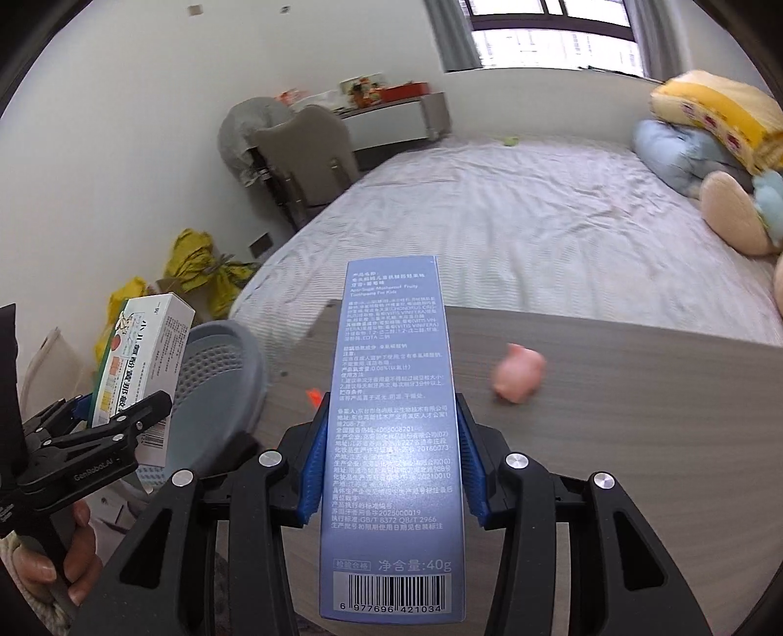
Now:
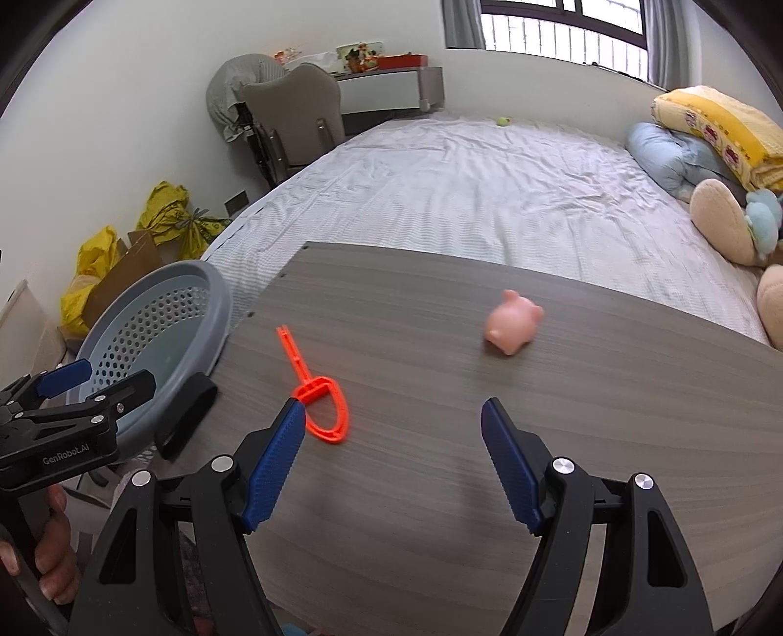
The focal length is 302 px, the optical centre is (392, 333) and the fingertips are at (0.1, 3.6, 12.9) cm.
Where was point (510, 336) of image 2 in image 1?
[515, 387]
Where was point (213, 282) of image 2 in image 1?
[245, 340]
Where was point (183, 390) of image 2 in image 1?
[229, 447]
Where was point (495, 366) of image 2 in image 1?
[503, 414]
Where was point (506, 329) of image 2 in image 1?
[510, 381]
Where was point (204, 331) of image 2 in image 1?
[241, 389]
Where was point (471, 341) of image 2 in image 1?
[480, 392]
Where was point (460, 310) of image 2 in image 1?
[469, 363]
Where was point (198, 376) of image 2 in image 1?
[242, 434]
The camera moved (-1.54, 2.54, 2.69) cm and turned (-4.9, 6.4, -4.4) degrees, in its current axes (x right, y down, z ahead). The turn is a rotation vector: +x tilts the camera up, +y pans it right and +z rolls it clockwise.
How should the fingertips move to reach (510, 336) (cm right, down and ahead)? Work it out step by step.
Same point in image 1: (515, 387)
Lens distortion: small
With the camera's turn undone = (515, 387) rotated by (4.9, -6.4, 4.4) degrees = (473, 367)
Parallax in x = 473 − 510 = -37 px
Pixels from centre = 473 − 392 = 81 px
Depth = (focal length × move right − pixels from centre × move ahead) ÷ parallax = (302 × (-1.54) − 81 × 2.69) ÷ (-37) = (-465.08 − 217.89) ÷ (-37) = -682.97 ÷ (-37) = 18.5 cm
Right of the camera ≈ 7.7 cm
Down from the camera ≈ 0.2 cm
Offset = (right, down, depth) − fingertips = (7.7, 0.2, 18.5) − (0.1, 3.6, 12.9) = (7.6, -3.4, 5.6) cm
Between the fingers? no
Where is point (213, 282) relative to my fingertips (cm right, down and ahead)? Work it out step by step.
Same point in image 1: (245, 340)
Lens distortion: too large to triangulate
Estimated depth ≈ 26.6 cm
Right of the camera ≈ -18.3 cm
Down from the camera ≈ -5.3 cm
Offset = (right, down, depth) − fingertips = (-18.3, -5.3, 26.6) − (0.1, 3.6, 12.9) = (-18.4, -8.9, 13.7) cm
Between the fingers? no
